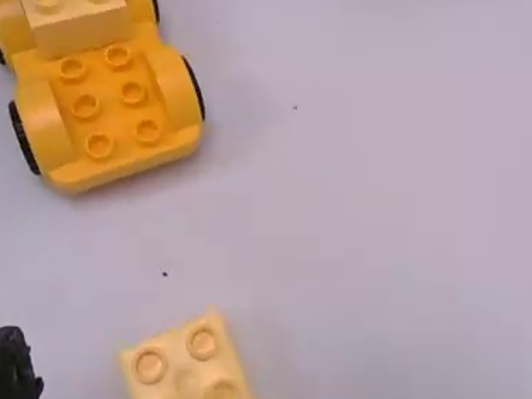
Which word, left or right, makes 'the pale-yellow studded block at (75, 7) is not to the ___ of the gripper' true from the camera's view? right
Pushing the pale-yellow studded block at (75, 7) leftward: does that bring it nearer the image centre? no
